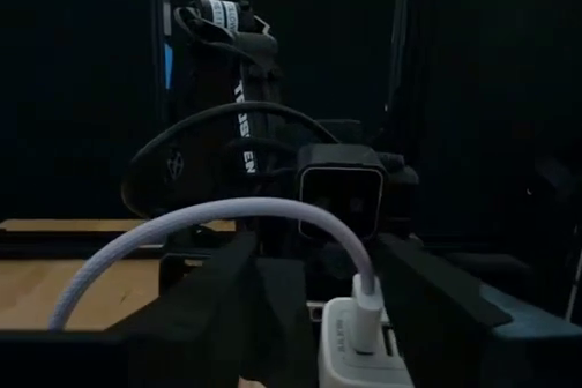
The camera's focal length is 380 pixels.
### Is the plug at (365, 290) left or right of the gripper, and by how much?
right: 15 mm

